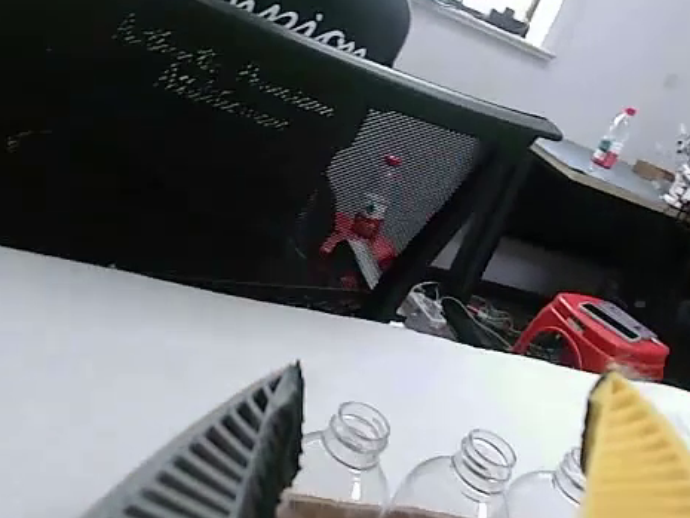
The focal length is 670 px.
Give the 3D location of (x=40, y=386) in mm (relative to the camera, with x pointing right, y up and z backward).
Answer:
(-130, -54, -290)

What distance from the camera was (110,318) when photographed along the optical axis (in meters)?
0.343

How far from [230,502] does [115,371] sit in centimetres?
24.0

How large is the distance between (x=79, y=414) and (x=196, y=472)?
0.215 meters

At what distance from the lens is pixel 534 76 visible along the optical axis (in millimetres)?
2060

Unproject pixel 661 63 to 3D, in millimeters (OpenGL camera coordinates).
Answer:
(984, 611, -2097)

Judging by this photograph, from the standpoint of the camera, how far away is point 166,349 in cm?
34.3

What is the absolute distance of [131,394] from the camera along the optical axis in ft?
1.011

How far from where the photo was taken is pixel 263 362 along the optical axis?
37.0cm

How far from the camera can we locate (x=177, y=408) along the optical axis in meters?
0.313

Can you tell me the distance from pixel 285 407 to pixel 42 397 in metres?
0.211

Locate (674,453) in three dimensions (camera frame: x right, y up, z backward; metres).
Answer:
(0.048, -0.028, -0.101)

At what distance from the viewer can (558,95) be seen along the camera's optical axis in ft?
6.889

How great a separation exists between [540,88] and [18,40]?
1859 mm

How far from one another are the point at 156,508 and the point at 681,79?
7.834 ft

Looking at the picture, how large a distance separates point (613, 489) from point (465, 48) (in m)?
2.030

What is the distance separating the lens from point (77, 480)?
263mm

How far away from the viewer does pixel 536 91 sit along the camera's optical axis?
6.840ft
